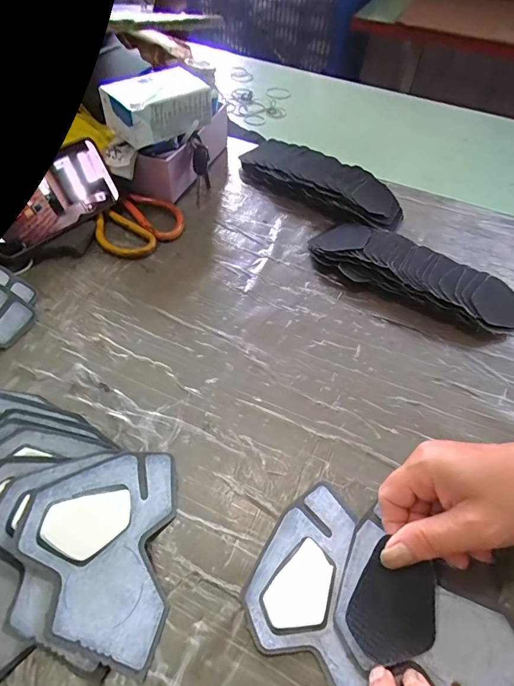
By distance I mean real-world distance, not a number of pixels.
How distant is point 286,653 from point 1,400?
0.240m

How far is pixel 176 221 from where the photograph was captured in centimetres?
47.3

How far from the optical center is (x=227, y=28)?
3.921ft

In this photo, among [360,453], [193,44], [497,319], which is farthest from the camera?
[193,44]

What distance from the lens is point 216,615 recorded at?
25.7 centimetres

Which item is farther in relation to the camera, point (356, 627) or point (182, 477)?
point (182, 477)

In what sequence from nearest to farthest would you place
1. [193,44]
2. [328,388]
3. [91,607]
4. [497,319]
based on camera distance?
[91,607] < [328,388] < [497,319] < [193,44]

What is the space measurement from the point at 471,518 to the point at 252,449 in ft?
0.524

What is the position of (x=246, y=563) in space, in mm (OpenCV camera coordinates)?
(-7, 153, 275)

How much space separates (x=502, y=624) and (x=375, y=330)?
24.8 centimetres

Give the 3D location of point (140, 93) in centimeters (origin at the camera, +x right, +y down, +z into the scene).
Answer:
(-11.9, -25.4, 40.4)

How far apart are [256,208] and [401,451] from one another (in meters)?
0.337

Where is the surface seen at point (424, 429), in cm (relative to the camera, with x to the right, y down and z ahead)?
(14.4, 7.4, 34.1)

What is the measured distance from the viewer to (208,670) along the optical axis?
0.785 ft

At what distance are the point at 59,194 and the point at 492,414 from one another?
1.582ft

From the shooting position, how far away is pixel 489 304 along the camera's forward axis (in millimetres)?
414

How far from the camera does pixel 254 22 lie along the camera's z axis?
1137 millimetres

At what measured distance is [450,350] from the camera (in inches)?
15.47

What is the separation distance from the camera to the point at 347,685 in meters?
0.235

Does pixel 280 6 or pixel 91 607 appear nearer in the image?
pixel 91 607

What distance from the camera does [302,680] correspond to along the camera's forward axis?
0.237 metres

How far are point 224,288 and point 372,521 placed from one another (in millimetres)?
263

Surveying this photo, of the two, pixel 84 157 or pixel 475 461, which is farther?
pixel 84 157
